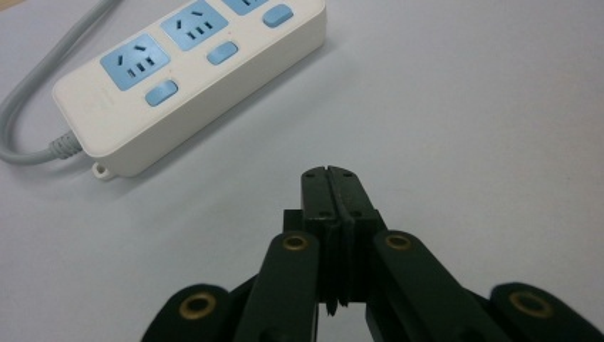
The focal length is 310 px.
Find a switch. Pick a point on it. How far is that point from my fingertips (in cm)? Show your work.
Where the fingertips would meet: pixel (328, 191), depth ≈ 11.4 cm
Switch: pixel (160, 91), depth ≈ 17.4 cm
Ahead = object depth - fingertip depth = 17.4 - 11.4 = 6.0 cm
Right of the fingertips ≈ -9.0 cm
Down from the fingertips ≈ -5.2 cm
Total distance = √(ahead² + right² + down²) = √(6.0² + (-9.0)² + (-5.2)²) = 12.0 cm
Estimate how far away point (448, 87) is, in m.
0.197
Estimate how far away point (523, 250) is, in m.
0.154
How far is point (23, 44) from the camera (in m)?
0.243
